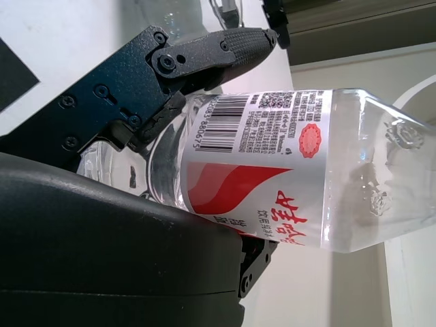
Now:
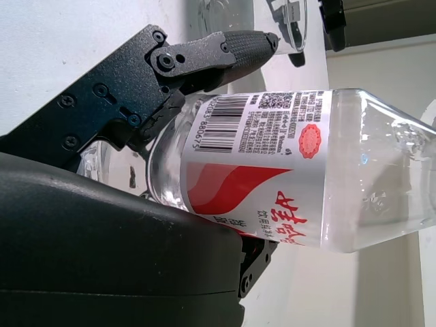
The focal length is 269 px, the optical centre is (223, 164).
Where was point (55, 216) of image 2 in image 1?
on the gripper
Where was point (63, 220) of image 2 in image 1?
on the gripper
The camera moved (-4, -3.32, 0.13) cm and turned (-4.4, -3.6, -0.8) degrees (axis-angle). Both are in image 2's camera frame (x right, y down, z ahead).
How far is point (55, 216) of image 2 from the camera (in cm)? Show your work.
Same point in image 1: it moves with the camera, so can't triangulate
Depth ≈ 4.9 cm
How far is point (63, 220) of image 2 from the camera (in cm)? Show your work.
Same point in image 1: it moves with the camera, so can't triangulate
Depth ≈ 5.0 cm
